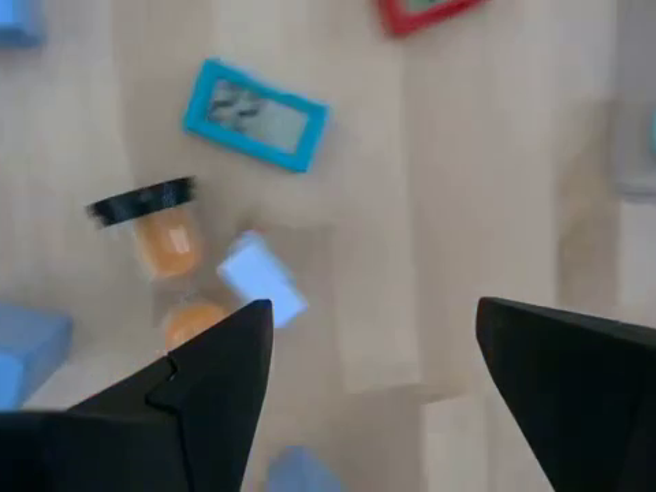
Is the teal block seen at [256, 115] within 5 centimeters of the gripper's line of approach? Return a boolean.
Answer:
False
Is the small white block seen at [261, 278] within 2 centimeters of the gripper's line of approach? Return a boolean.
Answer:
False
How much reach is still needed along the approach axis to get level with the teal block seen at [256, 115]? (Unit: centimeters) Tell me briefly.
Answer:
The teal block seen at [256, 115]: 12.6 centimeters.
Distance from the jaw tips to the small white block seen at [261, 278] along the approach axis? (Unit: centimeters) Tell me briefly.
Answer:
It's 6.4 centimeters.
